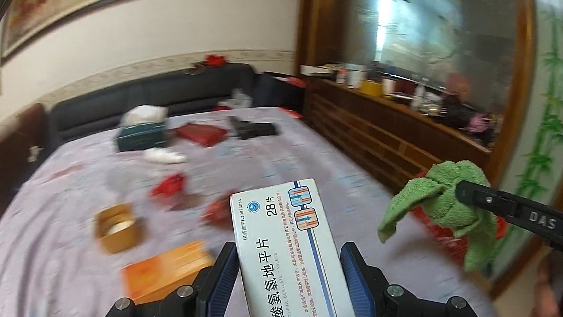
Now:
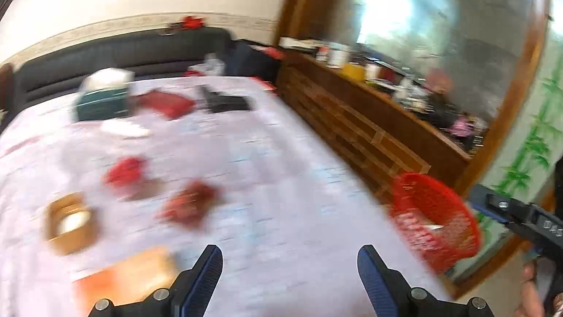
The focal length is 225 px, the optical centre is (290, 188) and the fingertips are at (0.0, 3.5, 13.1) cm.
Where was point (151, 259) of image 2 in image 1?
[192, 250]
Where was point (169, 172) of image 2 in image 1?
[207, 188]
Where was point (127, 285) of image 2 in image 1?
[170, 269]
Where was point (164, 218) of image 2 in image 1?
[203, 222]
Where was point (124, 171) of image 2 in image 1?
[166, 187]
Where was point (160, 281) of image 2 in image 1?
[200, 265]
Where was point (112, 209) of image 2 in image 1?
[156, 218]
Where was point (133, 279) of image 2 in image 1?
[175, 264]
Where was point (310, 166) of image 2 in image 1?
[333, 176]
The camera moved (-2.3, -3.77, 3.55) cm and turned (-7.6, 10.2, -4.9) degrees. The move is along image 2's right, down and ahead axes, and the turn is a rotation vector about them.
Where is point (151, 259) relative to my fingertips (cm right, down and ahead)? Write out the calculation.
In image 1: (192, 250)
Lens distortion: too large to triangulate
Depth ≈ 16.8 cm
Right of the camera ≈ -12.6 cm
Down from the camera ≈ 6.4 cm
Offset = (right, down, depth) − fingertips = (-12.6, 6.4, 16.8) − (0.0, 3.5, 13.1) = (-12.6, 2.9, 3.7) cm
If I closed now, would that point be between the fingertips? no
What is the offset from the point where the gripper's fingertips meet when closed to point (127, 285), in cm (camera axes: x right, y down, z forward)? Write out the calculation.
In image 1: (170, 269)
Lens distortion: too large to triangulate
Depth ≈ 14.1 cm
Right of the camera ≈ -13.9 cm
Down from the camera ≈ 8.2 cm
Offset = (right, down, depth) − fingertips = (-13.9, 8.2, 14.1) − (0.0, 3.5, 13.1) = (-13.9, 4.7, 1.0) cm
If I closed now, would that point be between the fingertips? no
